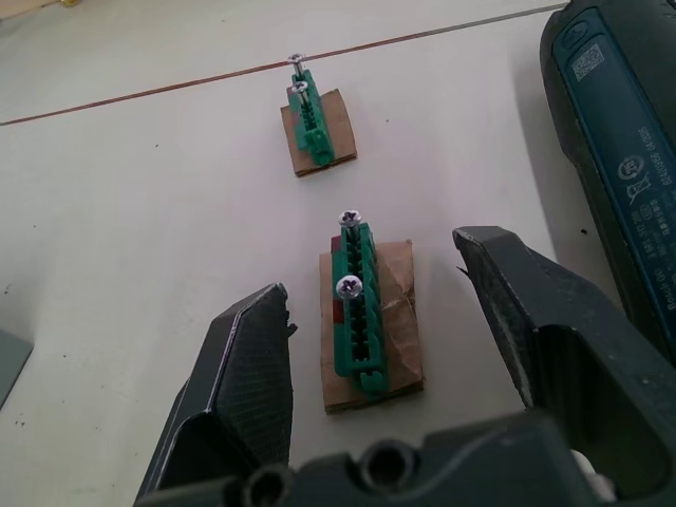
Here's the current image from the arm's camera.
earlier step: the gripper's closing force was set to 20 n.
Q: Estimate how far from the lens the green screw strip near x=357, y=307 is. I need it in cm.
A: The picture puts the green screw strip near x=357, y=307 at a depth of 10.3 centimetres.
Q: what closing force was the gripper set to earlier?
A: it was set to 20 n.
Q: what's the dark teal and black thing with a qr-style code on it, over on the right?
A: it's some kind of handheld-looking device or tool casing with a printed label, though only part of it is in view.
Q: Which is farther away in this picture, the spot at pixel x=561, y=29 or the spot at pixel x=278, y=360?
A: Given the spot at pixel x=561, y=29 and the spot at pixel x=278, y=360, the farther one from the lens is the spot at pixel x=561, y=29.
Q: What's the distance to the spot near x=618, y=158 from the camera position? I need it in cm.
A: The distance from the camera to the spot near x=618, y=158 is 9.9 centimetres.
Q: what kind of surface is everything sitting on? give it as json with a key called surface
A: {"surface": "flat whitish surface"}
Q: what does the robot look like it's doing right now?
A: it seems to be lining up its gripper to grab the nearer green plastic piece.
